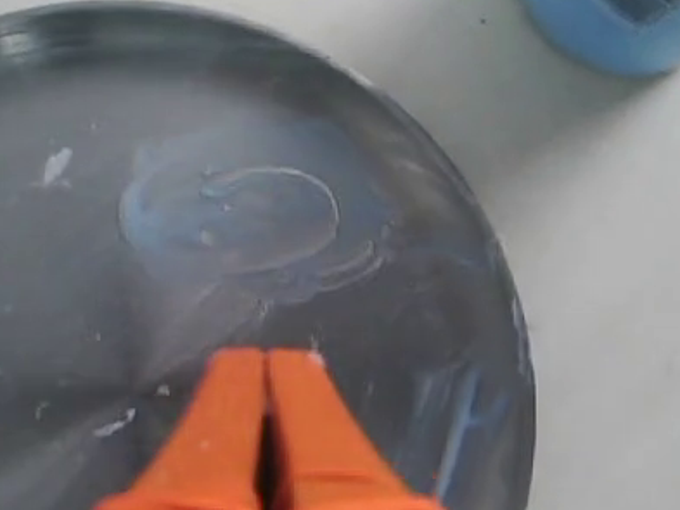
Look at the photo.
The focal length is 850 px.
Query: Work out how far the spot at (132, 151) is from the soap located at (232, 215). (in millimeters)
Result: I get 41 millimeters.
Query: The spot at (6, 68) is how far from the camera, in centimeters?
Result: Depth: 27.7 centimeters.
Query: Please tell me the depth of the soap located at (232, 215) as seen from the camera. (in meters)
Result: Somewhere near 0.291 meters.
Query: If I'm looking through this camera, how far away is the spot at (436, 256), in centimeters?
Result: The spot at (436, 256) sits about 30.3 centimeters away.
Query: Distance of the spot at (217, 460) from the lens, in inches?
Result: Depth: 3.4 inches.
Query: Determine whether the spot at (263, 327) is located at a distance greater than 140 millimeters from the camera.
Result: yes
